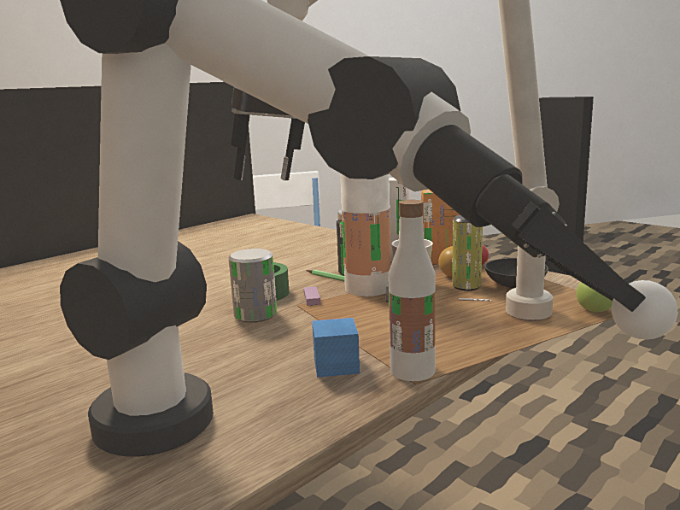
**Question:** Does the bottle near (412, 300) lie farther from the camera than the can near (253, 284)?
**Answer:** No

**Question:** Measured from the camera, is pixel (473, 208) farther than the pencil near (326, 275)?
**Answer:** No

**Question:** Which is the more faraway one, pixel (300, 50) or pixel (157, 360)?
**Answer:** Between pixel (300, 50) and pixel (157, 360), the greater distance from the camera belongs to pixel (157, 360).

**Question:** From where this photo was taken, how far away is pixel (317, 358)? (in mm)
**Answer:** By my estimate, pixel (317, 358) is 796 millimeters from the camera.

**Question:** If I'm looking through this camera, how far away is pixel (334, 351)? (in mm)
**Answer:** From the lens, pixel (334, 351) is about 796 millimeters away.

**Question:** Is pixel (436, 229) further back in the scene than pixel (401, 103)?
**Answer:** Yes

